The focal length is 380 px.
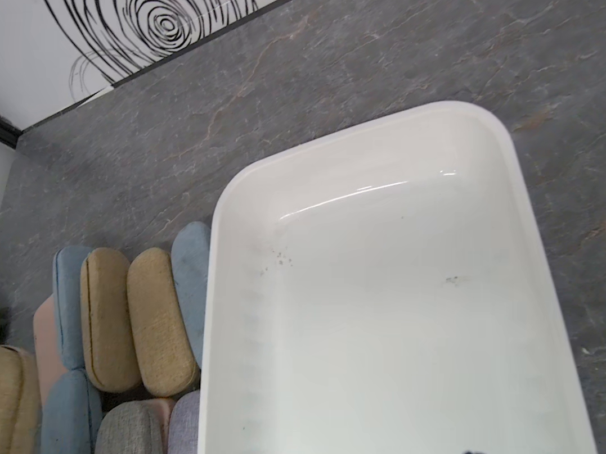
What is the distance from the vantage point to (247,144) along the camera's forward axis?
47.2 cm

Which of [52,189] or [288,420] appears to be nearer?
[288,420]

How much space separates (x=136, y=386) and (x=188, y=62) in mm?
433

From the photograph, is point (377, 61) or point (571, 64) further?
point (377, 61)

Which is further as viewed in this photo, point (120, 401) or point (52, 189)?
point (52, 189)

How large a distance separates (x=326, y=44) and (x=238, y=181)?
222 millimetres

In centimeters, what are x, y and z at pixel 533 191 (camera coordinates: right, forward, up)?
(18.7, 31.1, 2.5)

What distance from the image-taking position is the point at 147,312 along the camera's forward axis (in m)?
0.398

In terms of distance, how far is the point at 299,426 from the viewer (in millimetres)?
314

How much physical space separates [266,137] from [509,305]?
31.0 cm

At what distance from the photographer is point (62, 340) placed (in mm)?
402

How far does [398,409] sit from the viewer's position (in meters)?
0.288

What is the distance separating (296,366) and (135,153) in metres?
0.399

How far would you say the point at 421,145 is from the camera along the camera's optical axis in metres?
0.317

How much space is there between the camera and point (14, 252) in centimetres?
61.6

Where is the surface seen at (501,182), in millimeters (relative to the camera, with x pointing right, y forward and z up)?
(137, 266, 28)

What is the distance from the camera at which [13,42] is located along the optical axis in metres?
0.645

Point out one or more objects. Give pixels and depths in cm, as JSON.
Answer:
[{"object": "storage box", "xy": [524, 205], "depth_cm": 24.1}]
